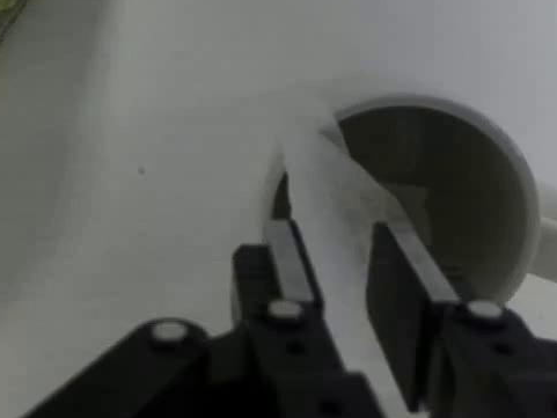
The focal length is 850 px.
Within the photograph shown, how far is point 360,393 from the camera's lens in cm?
10.5

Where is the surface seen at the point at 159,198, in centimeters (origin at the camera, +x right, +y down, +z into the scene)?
(-4.8, -0.4, 33.8)

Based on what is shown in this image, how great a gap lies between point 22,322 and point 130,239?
6.3 centimetres

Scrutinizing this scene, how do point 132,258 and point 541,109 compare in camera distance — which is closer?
point 541,109

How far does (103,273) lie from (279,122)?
9.8 centimetres

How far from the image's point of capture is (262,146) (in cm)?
32.9

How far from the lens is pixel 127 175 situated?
33.5cm

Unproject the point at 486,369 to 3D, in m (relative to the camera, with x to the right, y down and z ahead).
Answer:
(0.029, 0.023, 0.123)

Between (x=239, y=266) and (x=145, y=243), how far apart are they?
19.2 centimetres

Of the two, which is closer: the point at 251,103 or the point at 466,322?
the point at 466,322

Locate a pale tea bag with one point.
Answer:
(327, 174)

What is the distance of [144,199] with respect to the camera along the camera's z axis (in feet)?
1.111

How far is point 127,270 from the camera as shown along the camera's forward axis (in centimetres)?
34.9

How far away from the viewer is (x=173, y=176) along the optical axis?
0.335 m

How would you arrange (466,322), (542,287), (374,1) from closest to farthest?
1. (466,322)
2. (374,1)
3. (542,287)

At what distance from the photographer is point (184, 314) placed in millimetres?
355

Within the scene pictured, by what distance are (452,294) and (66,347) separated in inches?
9.97

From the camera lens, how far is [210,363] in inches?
4.73

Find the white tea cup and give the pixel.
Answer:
(500, 162)
